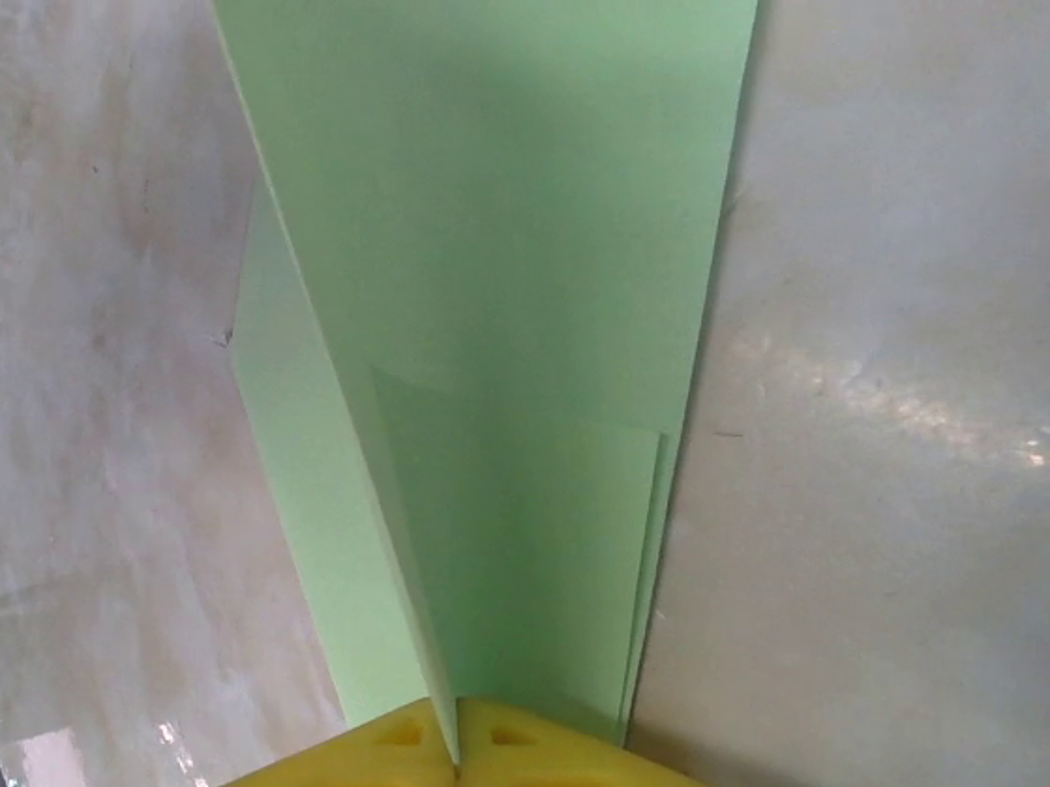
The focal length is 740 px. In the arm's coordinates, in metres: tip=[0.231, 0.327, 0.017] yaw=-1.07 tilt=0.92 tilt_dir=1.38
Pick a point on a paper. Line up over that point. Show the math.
Paper: pixel (507, 282)
Going straight down, the gripper lands at: (489, 726)
Offset right in the image ≈ 0.006 m
Offset up in the image ≈ 0.058 m
Image right, in the arm's axes = (cos(yaw), sin(yaw)) = (cos(-1.07), sin(-1.07)) = (0.480, -0.877)
Image up, in the arm's axes = (-sin(yaw), cos(yaw)) = (0.877, 0.480)
Move = offset right × image right + offset up × image up = 0.006 × (0.480, -0.877) + 0.058 × (0.877, 0.480) = (0.054, 0.023) m
Goal = tip + move = (0.231, 0.327) + (0.054, 0.023) = (0.285, 0.350) m
Distance to move = √(0.054² + 0.023²) = 0.059 m
Lined up before the move (within 0.02 m)? 0.059 ≥ 0.02, so no
